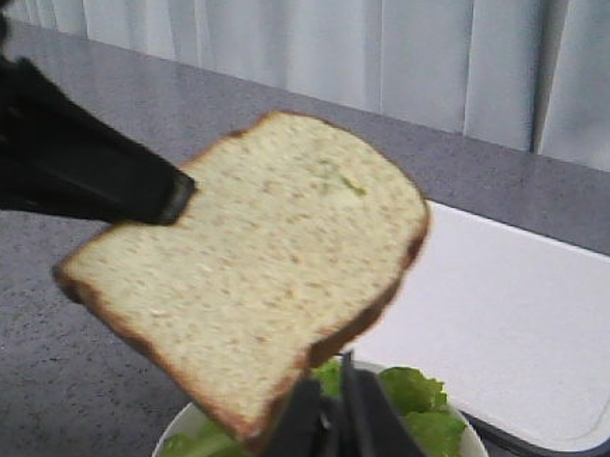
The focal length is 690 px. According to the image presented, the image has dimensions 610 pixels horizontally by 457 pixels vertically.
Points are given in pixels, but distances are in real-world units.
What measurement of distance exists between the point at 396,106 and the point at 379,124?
3.4 cm

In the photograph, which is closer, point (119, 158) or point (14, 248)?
point (119, 158)

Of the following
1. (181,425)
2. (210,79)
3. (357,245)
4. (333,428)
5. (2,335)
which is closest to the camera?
(333,428)

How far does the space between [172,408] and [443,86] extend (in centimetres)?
52.9

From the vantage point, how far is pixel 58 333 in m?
0.50

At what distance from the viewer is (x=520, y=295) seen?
52.9 cm

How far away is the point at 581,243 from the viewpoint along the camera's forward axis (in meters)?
0.61

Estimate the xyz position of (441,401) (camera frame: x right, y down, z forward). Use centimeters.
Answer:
(7.8, 9.9, 39.5)

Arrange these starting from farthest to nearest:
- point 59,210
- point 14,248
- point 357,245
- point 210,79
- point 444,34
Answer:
point 210,79 > point 444,34 > point 14,248 > point 59,210 > point 357,245

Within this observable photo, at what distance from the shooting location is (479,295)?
530 millimetres

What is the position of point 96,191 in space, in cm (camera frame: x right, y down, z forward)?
(-8.5, -1.5, 28.6)

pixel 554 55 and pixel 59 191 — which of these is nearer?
pixel 59 191

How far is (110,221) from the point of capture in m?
0.30

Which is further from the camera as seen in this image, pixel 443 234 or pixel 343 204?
pixel 443 234

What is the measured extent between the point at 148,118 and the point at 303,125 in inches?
23.08

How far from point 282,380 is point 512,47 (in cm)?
60.1

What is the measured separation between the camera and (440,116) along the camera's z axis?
2.734ft

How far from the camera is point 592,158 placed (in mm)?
753

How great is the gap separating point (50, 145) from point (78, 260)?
47 mm

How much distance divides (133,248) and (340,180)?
0.299 ft

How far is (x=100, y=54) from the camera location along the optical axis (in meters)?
1.10

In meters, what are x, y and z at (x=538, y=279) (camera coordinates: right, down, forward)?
(0.186, 0.040, 0.549)

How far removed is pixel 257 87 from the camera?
3.184 feet
